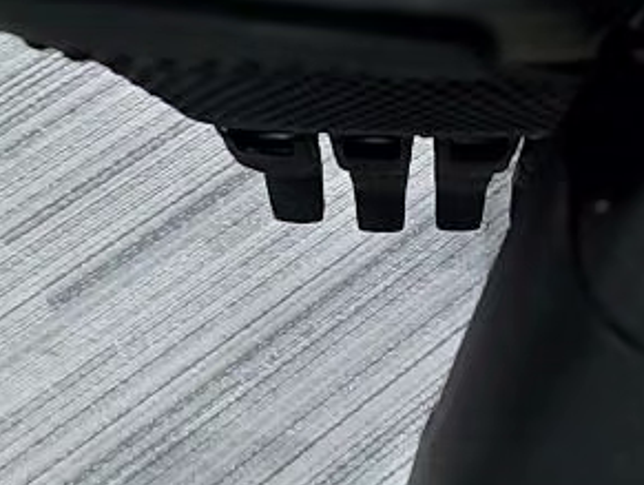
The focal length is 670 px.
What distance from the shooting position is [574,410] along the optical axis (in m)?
0.06

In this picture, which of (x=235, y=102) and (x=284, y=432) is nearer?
(x=235, y=102)

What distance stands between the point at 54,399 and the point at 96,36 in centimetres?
58.6

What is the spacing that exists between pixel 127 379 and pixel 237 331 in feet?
0.33

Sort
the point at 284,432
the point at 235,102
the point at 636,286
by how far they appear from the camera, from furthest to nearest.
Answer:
the point at 284,432
the point at 235,102
the point at 636,286

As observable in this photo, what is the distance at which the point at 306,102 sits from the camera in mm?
83

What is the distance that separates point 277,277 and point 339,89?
541mm

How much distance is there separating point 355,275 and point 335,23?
1.808 feet

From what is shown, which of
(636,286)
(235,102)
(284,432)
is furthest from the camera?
(284,432)

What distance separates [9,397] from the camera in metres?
0.60

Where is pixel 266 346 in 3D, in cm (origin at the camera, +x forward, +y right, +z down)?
(59.9, -4.7, 9.2)

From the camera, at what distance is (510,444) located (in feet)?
0.21

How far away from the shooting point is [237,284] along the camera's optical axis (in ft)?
2.02

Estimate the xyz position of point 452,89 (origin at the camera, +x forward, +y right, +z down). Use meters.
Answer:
(0.074, 0.014, -0.016)

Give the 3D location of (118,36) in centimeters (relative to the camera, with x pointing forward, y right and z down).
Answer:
(7.1, -1.9, -1.9)

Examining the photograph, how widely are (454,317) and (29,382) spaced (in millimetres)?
366

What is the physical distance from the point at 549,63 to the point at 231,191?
587 millimetres

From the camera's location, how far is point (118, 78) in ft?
2.23

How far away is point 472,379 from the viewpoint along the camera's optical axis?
0.07m

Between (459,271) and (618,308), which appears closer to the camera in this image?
(618,308)

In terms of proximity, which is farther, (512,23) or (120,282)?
(120,282)

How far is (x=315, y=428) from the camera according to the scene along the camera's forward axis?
0.57 meters

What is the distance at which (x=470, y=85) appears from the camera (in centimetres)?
7.1
